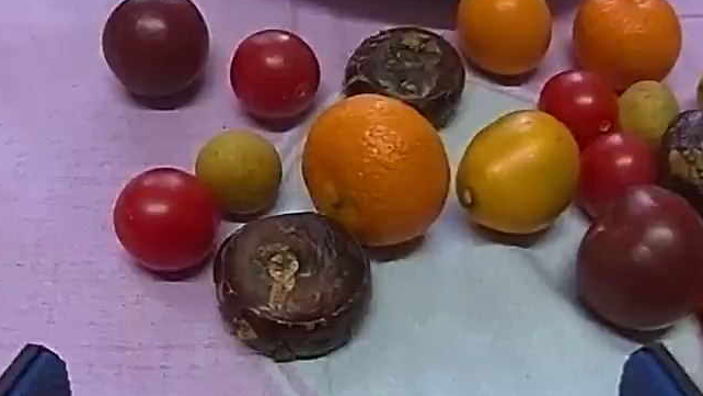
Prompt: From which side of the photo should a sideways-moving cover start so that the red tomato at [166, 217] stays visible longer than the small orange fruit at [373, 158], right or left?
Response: right

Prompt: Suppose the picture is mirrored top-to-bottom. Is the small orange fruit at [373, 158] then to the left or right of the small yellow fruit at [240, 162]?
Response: right

